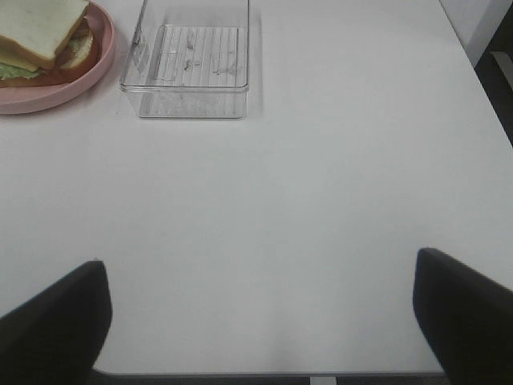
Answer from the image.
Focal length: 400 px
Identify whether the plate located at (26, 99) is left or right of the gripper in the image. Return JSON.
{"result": "left"}

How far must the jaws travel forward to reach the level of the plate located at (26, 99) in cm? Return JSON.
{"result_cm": 32.9}

